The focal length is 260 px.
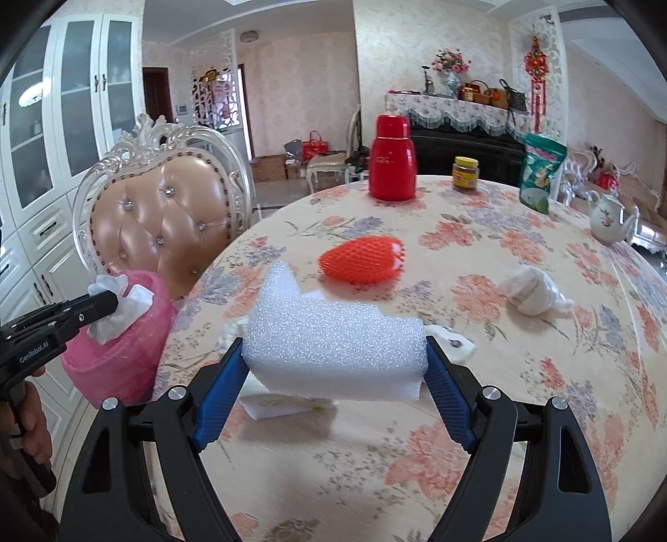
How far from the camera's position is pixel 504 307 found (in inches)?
12.43

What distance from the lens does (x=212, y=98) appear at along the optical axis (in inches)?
97.65

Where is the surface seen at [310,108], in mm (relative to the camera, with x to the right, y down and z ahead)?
(-384, -2592, 3364)

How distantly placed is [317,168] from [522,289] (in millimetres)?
2715

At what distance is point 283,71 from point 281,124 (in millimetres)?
938

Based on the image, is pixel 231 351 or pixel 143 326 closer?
pixel 231 351

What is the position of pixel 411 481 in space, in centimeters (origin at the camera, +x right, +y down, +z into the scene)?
(6.4, 17.3, 15.7)

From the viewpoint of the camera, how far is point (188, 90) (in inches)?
91.76

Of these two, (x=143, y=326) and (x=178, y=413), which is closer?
(x=178, y=413)

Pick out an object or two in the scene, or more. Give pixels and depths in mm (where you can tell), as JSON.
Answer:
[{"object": "red flask", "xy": [392, 161], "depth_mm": 606}, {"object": "white wad", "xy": [534, 292], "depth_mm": 269}, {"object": "orange foam net", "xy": [362, 259]}, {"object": "paper", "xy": [125, 307], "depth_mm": 159}, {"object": "pink-lined bin", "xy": [121, 363]}, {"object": "white foam block", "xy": [334, 346], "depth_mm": 106}]

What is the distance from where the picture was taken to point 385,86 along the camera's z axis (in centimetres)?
207.7

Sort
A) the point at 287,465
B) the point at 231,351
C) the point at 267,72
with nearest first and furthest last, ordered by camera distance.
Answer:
1. the point at 231,351
2. the point at 287,465
3. the point at 267,72

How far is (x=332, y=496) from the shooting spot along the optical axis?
0.152 meters

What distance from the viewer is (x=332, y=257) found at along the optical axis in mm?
371

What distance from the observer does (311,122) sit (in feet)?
11.497

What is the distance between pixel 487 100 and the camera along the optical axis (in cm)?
174.6

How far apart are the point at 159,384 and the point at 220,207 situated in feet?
1.606

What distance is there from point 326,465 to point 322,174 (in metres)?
3.200
